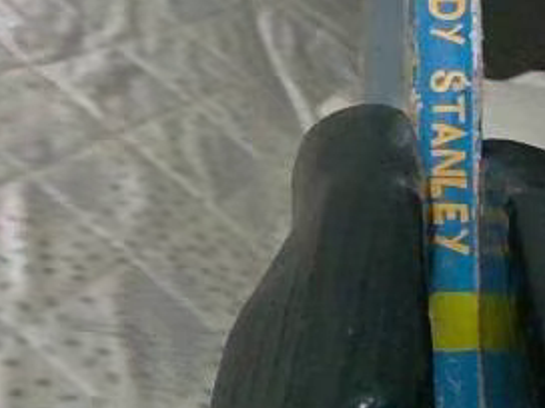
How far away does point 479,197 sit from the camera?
8.3 cm

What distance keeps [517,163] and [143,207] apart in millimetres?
562

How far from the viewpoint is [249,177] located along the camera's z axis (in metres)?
0.707

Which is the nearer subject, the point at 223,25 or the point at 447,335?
the point at 447,335

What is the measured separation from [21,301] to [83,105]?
0.677ft

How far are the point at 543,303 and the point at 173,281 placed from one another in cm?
53.6

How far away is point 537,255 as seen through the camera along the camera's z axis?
68 mm

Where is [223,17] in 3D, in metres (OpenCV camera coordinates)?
(-0.052, -0.204, 0.879)

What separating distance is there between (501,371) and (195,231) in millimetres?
564

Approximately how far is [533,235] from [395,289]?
0.048ft

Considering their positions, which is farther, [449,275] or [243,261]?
[243,261]

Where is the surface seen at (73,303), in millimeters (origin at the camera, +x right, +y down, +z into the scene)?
(-123, 60, 544)

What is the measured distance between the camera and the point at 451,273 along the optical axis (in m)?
0.081

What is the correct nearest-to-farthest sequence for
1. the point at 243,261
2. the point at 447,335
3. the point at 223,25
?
1. the point at 447,335
2. the point at 243,261
3. the point at 223,25

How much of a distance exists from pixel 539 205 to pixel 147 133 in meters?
0.634

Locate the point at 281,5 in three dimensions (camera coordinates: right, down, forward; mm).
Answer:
(11, -238, 955)

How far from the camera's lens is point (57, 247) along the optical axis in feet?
1.872

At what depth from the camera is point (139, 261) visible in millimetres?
592

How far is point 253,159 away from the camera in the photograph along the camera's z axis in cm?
72.8

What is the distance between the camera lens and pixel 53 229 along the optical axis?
0.580 m

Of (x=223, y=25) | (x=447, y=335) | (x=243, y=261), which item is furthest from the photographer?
(x=223, y=25)

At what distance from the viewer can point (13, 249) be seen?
1.818 ft
